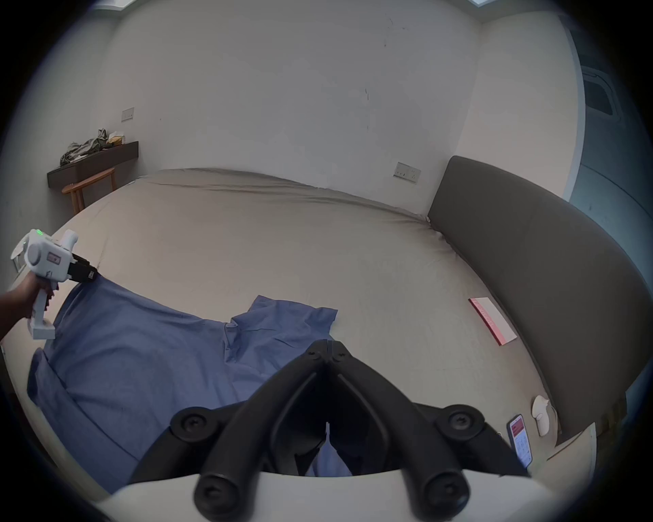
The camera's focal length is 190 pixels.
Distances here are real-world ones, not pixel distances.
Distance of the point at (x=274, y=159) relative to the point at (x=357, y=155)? 500 mm.
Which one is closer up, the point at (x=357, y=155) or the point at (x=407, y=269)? The point at (x=407, y=269).
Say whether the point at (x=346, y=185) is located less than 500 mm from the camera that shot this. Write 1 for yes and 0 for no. 0
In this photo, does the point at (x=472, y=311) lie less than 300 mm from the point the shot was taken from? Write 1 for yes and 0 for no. 0
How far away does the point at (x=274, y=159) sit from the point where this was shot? 1043 mm.
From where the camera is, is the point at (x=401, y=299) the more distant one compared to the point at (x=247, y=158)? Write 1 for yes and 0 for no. 0
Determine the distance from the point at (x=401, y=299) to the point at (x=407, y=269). 166 mm.
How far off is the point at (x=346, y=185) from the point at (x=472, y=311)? 982 mm.
